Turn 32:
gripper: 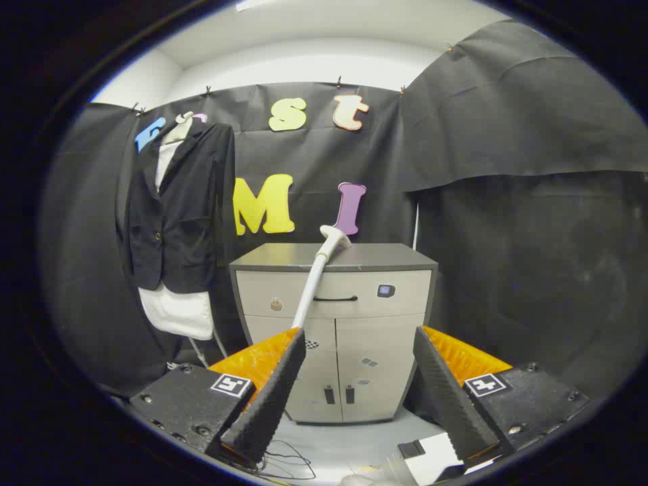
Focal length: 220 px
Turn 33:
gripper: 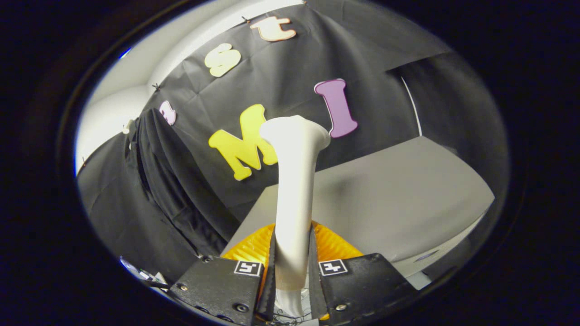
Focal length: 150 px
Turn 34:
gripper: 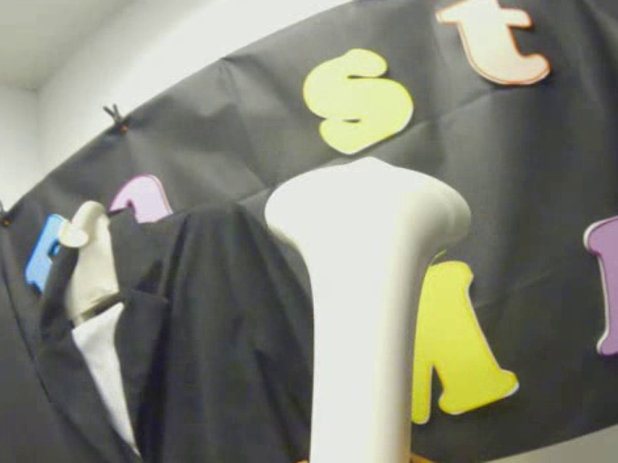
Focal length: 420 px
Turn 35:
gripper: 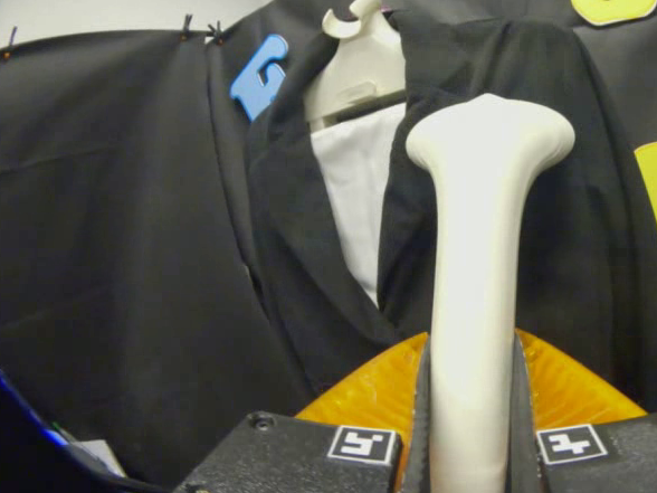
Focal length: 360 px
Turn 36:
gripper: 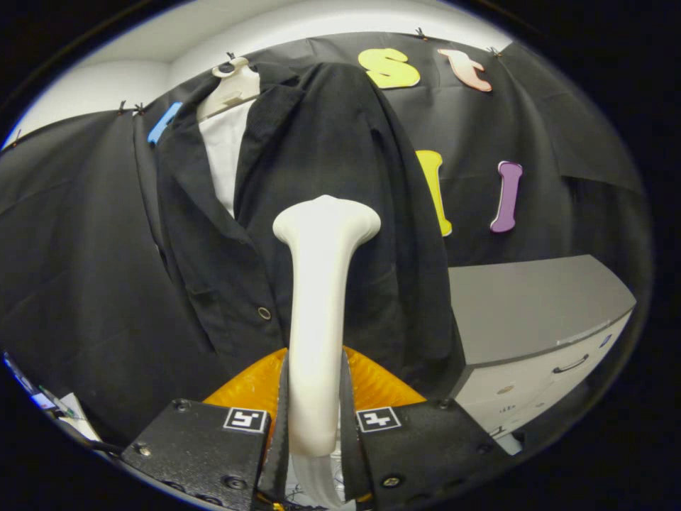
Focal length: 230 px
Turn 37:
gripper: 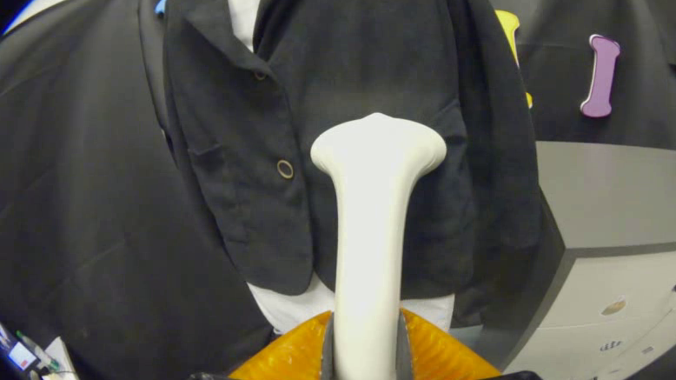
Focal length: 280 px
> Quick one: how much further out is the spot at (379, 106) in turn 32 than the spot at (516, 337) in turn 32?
around 23.6 inches
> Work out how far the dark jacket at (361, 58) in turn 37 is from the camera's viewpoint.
around 9.3 inches
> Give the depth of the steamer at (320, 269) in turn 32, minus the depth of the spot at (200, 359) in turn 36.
-17.7 inches
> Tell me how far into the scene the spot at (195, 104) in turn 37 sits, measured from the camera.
around 11.9 inches
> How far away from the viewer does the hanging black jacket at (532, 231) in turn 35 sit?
around 9.0 inches
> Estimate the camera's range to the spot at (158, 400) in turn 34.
around 15.1 inches
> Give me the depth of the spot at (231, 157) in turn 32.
around 24.5 inches
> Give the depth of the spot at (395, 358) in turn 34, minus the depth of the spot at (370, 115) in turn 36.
-4.6 inches
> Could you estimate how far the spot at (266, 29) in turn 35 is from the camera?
around 35.9 inches
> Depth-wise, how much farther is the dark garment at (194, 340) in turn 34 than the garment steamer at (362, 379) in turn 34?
around 10.6 inches
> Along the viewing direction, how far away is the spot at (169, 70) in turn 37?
around 12.2 inches
